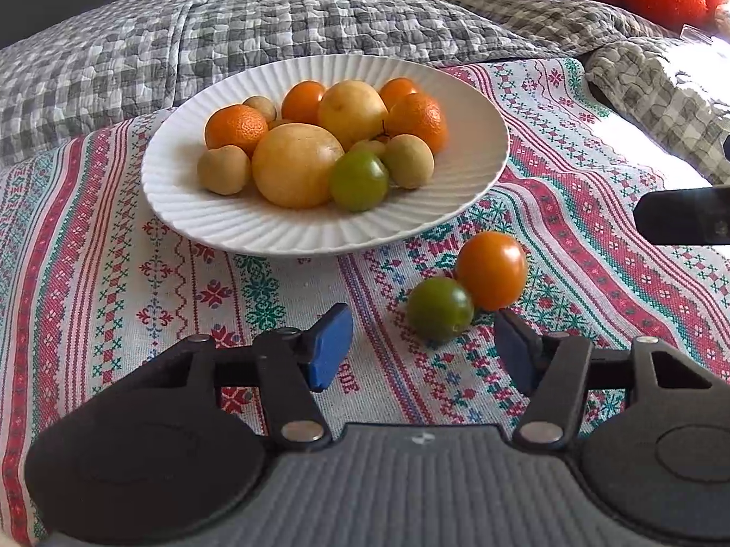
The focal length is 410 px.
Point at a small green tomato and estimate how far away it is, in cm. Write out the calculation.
Location: (440, 307)
Edge pixels: (413, 330), (464, 289)
Size in pixels = √((464 − 413)² + (330 − 289)²) = 65 px
Physical size ≈ 2.7 cm
Depth = focal length × physical size ÷ size in pixels = 410 × 2.7 ÷ 65 = 17.0 cm
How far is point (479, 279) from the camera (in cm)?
17.2
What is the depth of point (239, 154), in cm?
19.1
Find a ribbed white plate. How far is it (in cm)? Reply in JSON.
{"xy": [180, 196], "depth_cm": 17.5}
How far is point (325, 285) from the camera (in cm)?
18.4
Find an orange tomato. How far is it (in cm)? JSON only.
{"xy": [491, 269], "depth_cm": 17.1}
